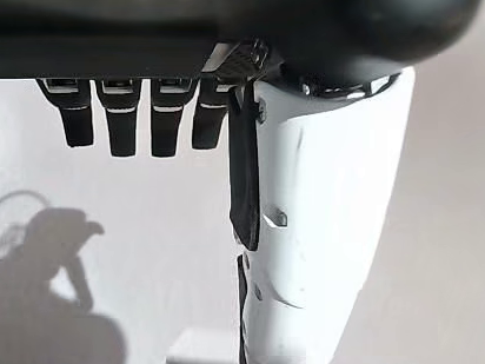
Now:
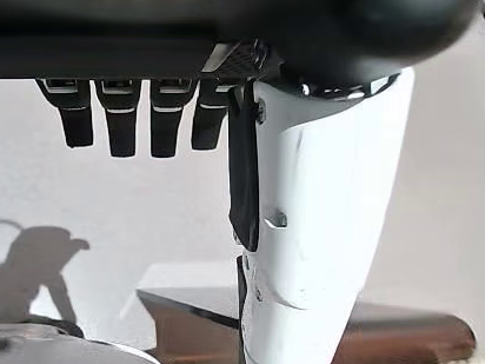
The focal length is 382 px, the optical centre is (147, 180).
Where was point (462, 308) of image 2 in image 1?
out of view
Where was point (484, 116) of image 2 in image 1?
out of view
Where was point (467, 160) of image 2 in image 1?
out of view
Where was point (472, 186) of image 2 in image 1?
out of view
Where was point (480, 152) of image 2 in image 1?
out of view
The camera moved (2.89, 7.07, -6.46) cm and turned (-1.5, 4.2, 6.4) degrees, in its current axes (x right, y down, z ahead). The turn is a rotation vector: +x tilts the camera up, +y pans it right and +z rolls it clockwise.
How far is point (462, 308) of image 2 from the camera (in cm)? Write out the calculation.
Match in image 1: out of view, so can't triangulate
Depth by eye ≈ 67.0 cm
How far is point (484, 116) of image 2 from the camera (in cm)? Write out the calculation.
Match in image 1: out of view, so can't triangulate
Depth by eye ≈ 77.6 cm
